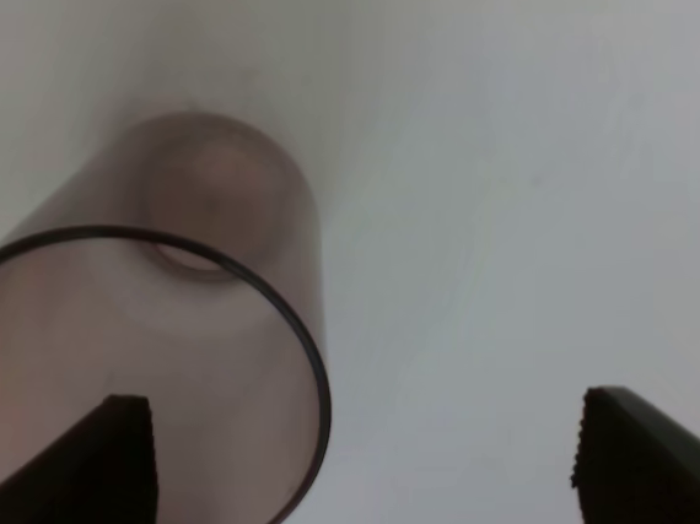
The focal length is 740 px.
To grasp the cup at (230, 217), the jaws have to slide left.
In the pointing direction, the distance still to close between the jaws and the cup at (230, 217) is 100mm.
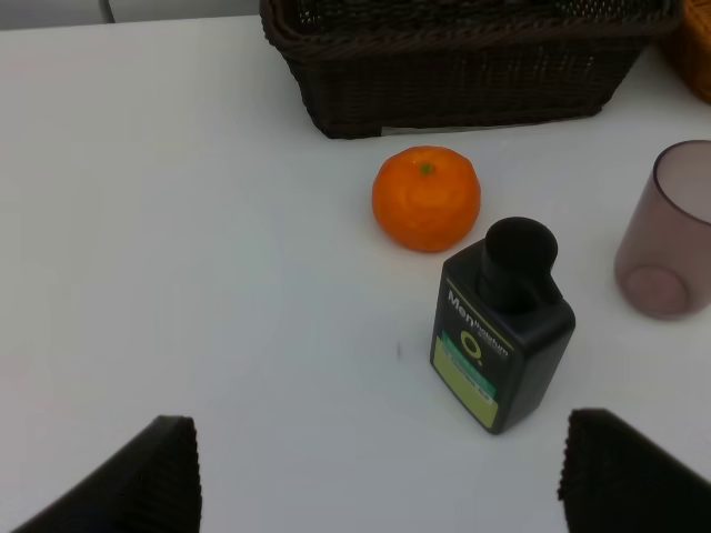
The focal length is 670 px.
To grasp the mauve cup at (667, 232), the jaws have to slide right.
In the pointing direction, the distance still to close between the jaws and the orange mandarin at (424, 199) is 317mm.
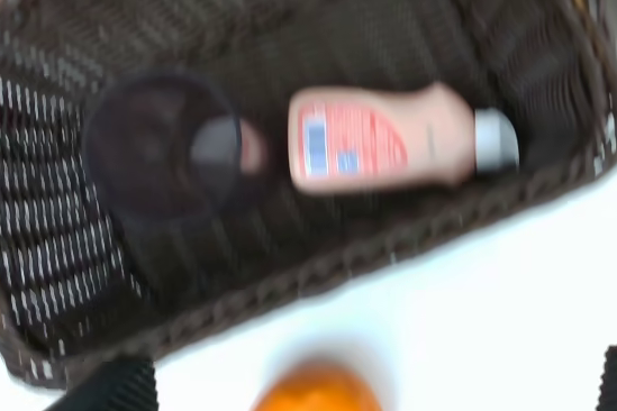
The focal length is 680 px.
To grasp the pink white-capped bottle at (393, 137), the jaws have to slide right.
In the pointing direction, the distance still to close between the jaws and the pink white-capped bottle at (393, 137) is 223mm.
